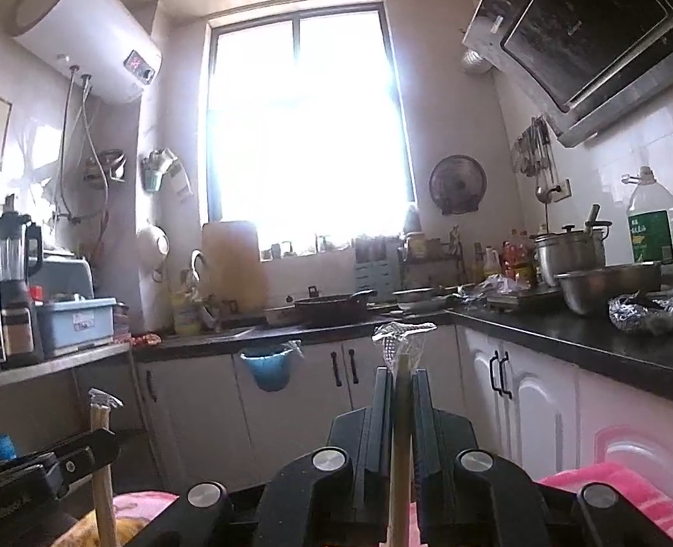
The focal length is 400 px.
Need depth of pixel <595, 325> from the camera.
~0.59 metres
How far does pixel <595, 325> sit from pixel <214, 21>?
~2.64 metres
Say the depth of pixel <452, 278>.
~1.83 metres
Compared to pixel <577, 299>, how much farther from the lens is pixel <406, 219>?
~1.24 metres
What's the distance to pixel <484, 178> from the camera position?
~1.90 metres
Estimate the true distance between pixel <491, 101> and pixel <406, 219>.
~0.84 metres
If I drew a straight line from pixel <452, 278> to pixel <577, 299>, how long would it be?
~1.10 metres
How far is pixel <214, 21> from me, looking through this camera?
~2.14 metres
